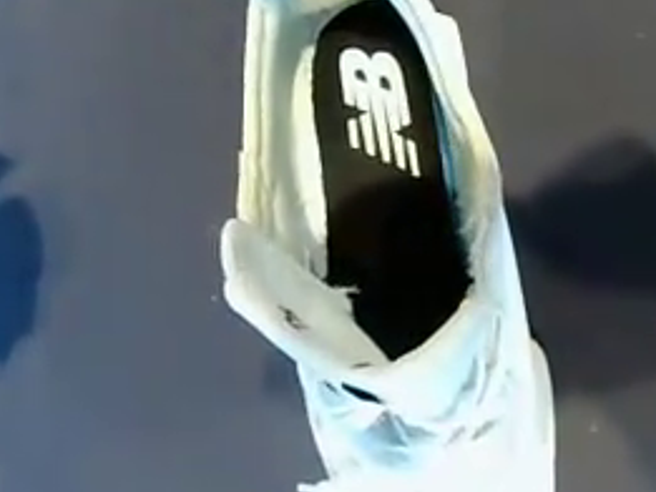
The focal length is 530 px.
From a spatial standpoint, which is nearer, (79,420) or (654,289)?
(654,289)

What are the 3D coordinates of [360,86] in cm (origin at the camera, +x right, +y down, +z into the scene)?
(1.2, -6.8, 22.1)

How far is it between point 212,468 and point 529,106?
253mm

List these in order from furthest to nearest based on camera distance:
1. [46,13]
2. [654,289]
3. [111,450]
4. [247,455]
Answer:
[46,13]
[111,450]
[247,455]
[654,289]

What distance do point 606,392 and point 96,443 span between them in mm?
294

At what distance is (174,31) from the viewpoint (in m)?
0.291

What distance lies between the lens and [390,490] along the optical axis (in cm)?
18.6

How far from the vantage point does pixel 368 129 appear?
0.220m

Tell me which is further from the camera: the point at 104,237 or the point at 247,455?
the point at 104,237

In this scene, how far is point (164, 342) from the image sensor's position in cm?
28.2

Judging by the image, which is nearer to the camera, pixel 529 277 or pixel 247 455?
pixel 529 277

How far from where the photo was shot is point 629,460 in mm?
220

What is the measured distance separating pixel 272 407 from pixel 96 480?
0.458ft

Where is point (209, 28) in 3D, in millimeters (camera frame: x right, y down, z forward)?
(-71, -125, 285)

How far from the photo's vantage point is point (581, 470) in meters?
0.226

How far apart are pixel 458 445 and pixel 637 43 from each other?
0.219m

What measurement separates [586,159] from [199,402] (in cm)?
23.7

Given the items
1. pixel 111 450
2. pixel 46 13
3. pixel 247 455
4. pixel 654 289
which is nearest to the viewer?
pixel 654 289

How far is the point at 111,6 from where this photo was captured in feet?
0.999

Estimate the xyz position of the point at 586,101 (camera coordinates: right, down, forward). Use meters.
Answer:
(0.125, -0.075, 0.234)

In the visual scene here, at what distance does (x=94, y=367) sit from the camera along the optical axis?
294 mm

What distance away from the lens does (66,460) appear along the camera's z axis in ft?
0.983

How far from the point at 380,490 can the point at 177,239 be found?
0.556 feet
